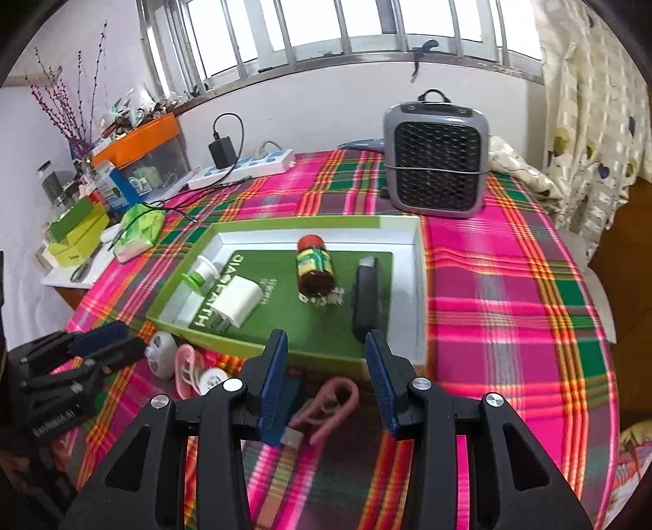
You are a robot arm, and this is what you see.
How distant is the pink clip at (330, 402) from the spot at pixel (177, 91)? No need to be exact. Don't use digits.
eighty-five centimetres
What is the distance between the camera and the pink clip at (330, 402)? No need to be exact. Don't use digits.
fourteen centimetres
Camera distance of the spot at pixel (229, 327)? No need to be exact. Don't use digits.
twenty-one centimetres
hey which is further back, the spot at pixel (457, 327) or the spot at pixel (177, 91)
the spot at pixel (177, 91)
